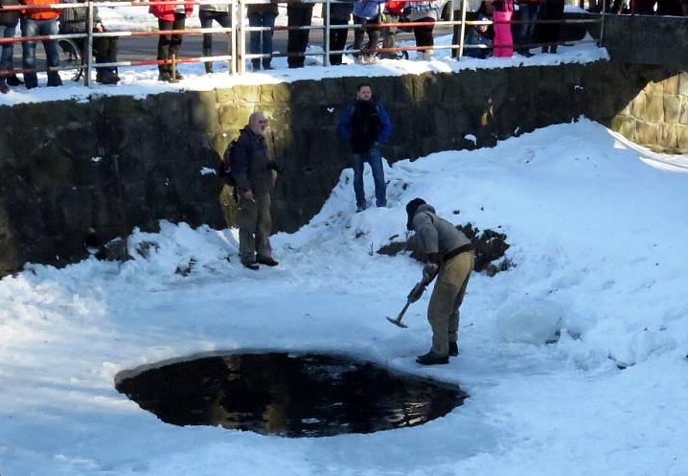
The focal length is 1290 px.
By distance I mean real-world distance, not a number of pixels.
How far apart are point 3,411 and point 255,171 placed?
573 cm

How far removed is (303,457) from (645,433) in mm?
2651

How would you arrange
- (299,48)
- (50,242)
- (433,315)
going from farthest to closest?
(299,48) > (50,242) > (433,315)

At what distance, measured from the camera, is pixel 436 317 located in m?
11.8

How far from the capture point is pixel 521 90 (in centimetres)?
1882

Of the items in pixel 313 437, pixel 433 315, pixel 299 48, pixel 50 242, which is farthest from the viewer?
pixel 299 48

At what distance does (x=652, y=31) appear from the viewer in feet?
62.4

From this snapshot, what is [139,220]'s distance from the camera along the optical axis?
1511 centimetres

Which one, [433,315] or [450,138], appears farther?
[450,138]

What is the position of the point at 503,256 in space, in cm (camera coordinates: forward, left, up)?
(1446, -179, -20)

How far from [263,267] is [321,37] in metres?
10.9

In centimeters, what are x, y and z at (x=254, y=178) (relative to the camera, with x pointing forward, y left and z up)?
(1532, 107, 71)

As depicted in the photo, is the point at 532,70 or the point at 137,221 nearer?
the point at 137,221

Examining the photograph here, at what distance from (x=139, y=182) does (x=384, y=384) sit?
5187mm

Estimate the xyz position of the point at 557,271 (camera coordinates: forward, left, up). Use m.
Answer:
(13.66, -2.26, -0.36)

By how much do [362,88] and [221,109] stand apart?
1781mm

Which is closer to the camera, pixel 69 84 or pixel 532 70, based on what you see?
pixel 69 84

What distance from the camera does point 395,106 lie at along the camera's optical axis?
17511 millimetres

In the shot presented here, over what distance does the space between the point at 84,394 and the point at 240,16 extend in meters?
6.82

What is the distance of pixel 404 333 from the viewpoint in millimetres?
12701

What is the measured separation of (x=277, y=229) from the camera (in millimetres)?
16398

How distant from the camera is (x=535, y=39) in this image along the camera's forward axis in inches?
798

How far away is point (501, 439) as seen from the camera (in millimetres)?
9851
